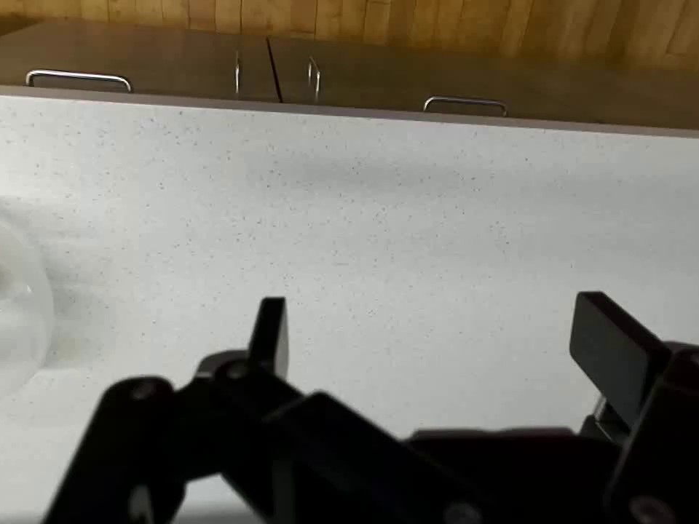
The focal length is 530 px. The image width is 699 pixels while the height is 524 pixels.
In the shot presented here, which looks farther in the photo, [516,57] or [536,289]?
[516,57]

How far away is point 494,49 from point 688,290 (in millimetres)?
852

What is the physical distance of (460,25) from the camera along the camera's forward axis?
4.192 feet

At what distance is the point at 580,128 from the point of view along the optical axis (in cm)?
55.0

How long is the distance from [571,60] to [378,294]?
107.8 centimetres

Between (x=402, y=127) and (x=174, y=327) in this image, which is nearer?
(x=402, y=127)

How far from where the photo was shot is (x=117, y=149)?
18.76 inches

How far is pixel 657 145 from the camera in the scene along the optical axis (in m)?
0.569

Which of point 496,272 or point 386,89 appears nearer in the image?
point 496,272

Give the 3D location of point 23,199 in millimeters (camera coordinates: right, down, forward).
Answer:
(-304, -59, 485)

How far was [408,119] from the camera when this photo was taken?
511 millimetres

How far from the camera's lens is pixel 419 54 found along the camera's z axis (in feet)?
3.896

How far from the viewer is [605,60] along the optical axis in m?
1.386

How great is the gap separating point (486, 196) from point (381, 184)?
115 mm

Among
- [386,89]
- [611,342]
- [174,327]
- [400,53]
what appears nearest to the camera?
[611,342]

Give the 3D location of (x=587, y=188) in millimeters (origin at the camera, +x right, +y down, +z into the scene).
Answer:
(255, -80, 582)

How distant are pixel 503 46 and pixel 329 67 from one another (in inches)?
24.12

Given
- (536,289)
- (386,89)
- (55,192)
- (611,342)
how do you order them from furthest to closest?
(386,89), (536,289), (55,192), (611,342)

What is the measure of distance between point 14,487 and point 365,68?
2.712 feet

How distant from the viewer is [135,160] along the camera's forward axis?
485 mm

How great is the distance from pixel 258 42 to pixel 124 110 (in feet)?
2.276

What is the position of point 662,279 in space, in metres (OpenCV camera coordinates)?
(0.383, 0.021, 0.667)

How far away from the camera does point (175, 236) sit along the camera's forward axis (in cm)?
52.9
